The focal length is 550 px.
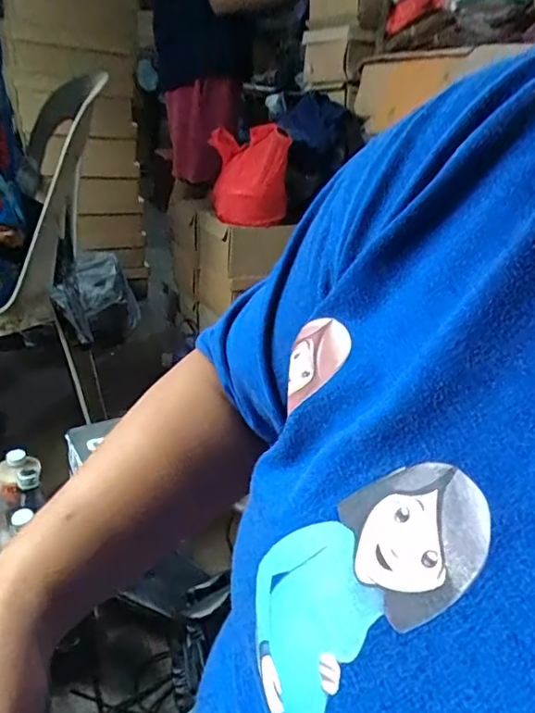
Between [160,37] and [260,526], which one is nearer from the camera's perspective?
[260,526]

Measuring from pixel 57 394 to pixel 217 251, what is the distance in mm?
668

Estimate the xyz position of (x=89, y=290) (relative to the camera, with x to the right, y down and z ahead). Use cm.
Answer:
(-51.0, -18.9, 157.1)

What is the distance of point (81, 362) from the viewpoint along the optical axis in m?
1.07

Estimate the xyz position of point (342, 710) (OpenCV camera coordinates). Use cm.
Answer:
(2.0, 9.4, 14.6)

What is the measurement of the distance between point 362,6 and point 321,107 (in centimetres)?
19.8

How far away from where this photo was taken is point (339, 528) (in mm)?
173

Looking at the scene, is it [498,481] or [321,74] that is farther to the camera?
[321,74]

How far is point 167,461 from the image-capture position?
313 millimetres

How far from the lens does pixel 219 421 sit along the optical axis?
0.33 m

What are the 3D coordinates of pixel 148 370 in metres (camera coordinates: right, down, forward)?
(-0.380, 0.046, 1.751)

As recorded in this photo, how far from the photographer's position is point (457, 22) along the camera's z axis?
1.03 m

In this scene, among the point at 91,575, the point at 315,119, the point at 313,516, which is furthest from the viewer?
the point at 315,119

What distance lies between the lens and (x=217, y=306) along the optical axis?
112.5 cm

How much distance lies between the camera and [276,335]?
0.29 metres

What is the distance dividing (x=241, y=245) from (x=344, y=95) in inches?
16.94

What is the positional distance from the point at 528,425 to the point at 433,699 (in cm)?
7.6

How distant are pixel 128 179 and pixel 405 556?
1.98 meters

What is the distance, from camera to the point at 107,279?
5.406ft

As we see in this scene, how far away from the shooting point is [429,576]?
0.15 m

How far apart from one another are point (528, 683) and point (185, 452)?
0.722 feet

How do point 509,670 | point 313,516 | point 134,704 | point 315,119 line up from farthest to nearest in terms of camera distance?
point 315,119
point 134,704
point 313,516
point 509,670
